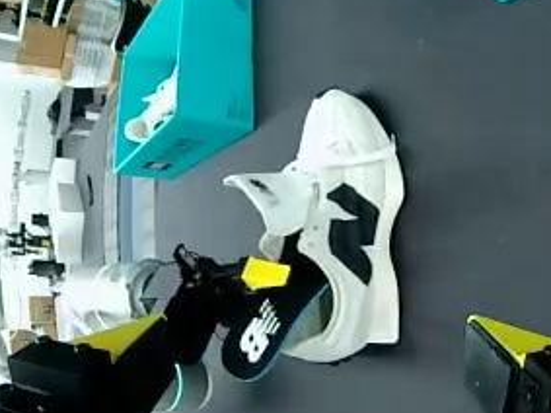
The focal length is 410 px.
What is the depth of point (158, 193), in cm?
96.4
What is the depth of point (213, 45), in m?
0.623
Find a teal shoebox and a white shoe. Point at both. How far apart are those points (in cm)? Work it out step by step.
Teal shoebox: pixel (195, 36), depth ≈ 60.3 cm
White shoe: pixel (333, 205), depth ≈ 39.2 cm
Gap across the image ≈ 32.6 cm
Depth gap = 60.3 - 39.2 = 21.1 cm
Straight-line distance = √(gap across the image² + depth gap²) = √(32.6² + 21.1²) = 38.8 cm
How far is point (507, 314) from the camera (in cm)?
31.8
